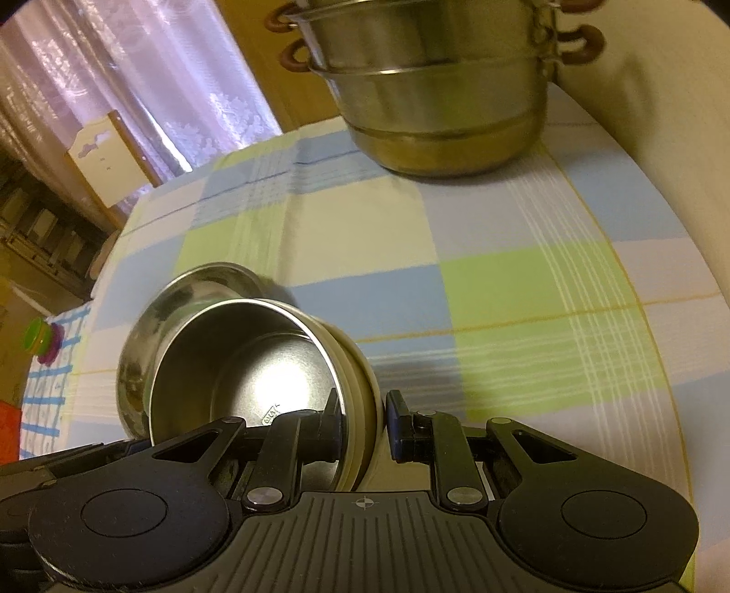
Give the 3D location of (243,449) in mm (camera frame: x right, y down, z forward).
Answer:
(-33, 37, 84)

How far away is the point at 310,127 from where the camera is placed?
1.722 ft

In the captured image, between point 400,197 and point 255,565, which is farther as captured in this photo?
point 400,197

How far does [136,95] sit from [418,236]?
1579 mm

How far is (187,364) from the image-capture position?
15.5cm

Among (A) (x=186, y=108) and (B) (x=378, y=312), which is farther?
(A) (x=186, y=108)

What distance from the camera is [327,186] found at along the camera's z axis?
1.374 feet

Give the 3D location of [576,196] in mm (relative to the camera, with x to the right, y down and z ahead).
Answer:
(233, -130, 303)

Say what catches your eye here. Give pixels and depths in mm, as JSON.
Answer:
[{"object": "bowl", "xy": [256, 374], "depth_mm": 171}]

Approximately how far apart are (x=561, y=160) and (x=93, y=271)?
2.28 m

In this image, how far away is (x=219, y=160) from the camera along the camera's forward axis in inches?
22.30

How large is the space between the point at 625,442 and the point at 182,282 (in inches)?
18.29

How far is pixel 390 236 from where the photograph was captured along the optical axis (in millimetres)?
346

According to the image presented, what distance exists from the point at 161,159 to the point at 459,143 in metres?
1.57

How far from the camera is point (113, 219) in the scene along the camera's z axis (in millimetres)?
1332

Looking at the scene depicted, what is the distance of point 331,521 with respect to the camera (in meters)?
0.05

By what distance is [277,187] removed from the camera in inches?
17.85

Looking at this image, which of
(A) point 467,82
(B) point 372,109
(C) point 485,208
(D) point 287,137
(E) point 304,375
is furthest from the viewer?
(D) point 287,137
